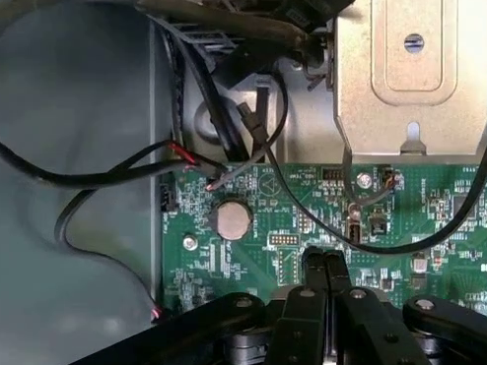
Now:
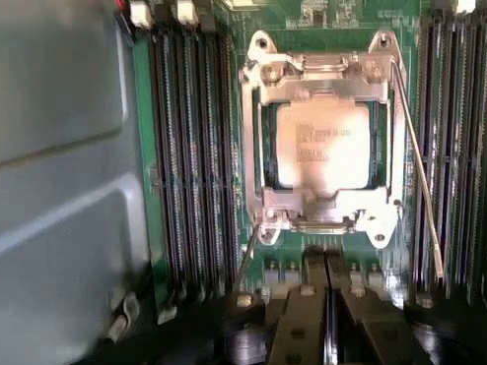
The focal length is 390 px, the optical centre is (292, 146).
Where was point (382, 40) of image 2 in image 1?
hidden
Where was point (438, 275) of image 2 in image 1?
out of view
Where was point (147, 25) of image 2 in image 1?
hidden
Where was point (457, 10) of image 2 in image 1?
hidden
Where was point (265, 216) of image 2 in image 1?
out of view
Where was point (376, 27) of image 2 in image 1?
hidden
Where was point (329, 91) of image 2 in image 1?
out of view
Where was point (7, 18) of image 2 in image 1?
out of view
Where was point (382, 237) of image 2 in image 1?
out of view
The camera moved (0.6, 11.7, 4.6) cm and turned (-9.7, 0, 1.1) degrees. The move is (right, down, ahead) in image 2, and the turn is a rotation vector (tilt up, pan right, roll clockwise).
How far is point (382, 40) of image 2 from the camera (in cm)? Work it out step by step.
Match in image 1: hidden, so can't triangulate
Depth ~ 17.7 cm
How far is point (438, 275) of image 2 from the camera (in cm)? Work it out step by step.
Match in image 1: out of view, so can't triangulate
Depth ~ 19.1 cm
